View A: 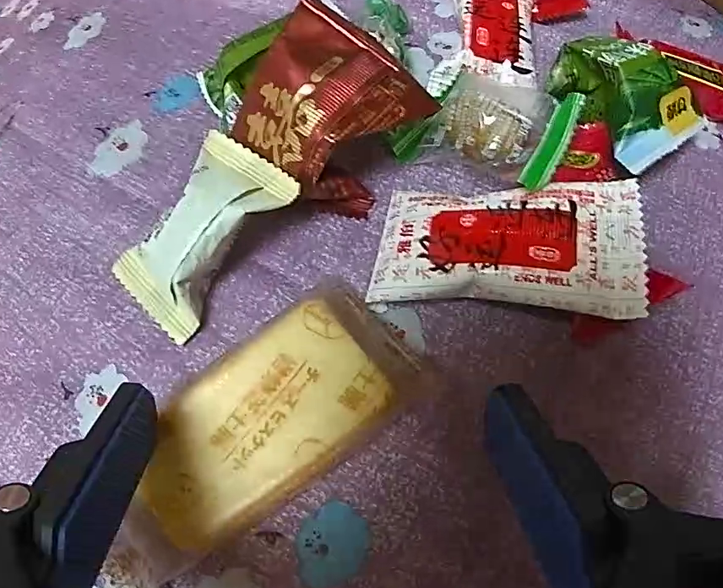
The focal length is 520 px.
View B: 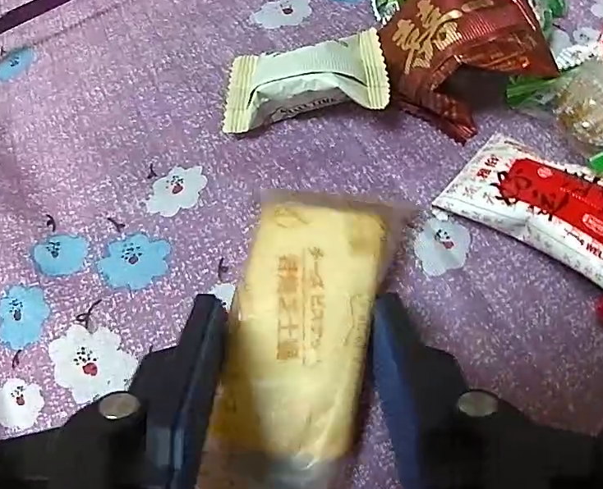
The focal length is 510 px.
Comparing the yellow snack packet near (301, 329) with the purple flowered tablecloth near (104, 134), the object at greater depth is the purple flowered tablecloth.
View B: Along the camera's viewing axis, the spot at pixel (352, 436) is 0.114 meters out.
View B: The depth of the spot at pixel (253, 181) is 0.157 meters.
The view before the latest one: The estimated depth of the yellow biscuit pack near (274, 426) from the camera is 0.114 meters.
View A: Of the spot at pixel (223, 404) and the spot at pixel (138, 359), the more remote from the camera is the spot at pixel (138, 359).
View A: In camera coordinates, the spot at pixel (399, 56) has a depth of 0.165 meters.
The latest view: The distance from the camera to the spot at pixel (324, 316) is 0.122 meters.
